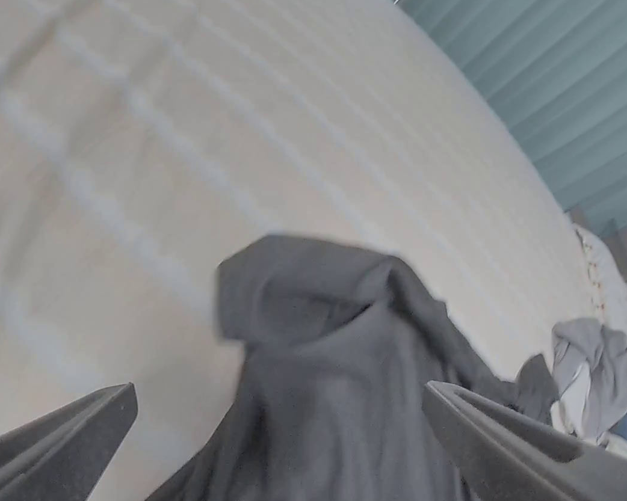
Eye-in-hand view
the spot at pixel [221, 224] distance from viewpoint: 20.4 cm.
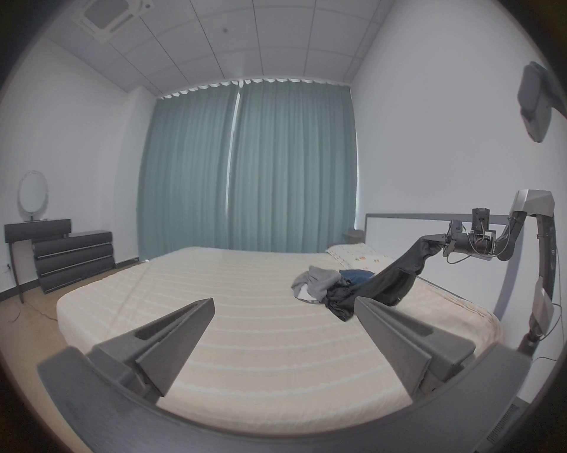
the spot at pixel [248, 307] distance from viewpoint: 60.0 cm.
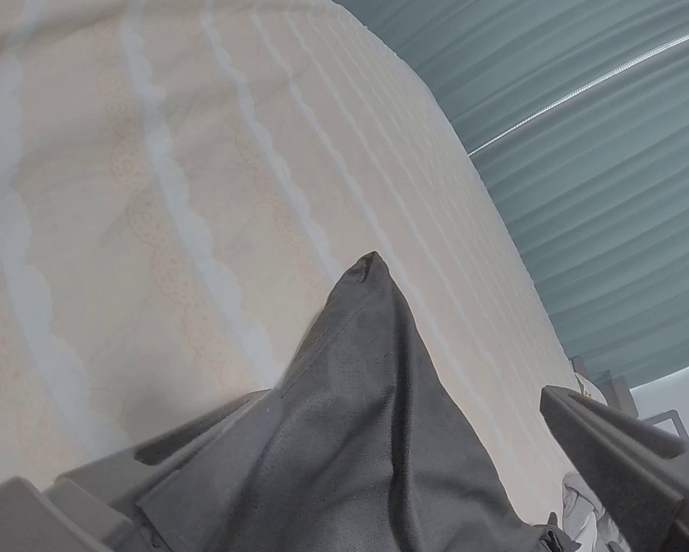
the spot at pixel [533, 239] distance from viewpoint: 120.0 cm.
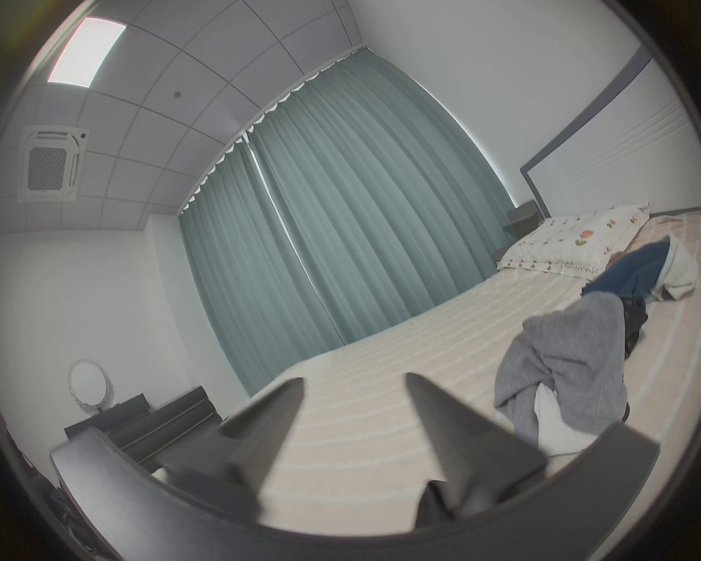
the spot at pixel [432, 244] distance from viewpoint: 127.2 cm.
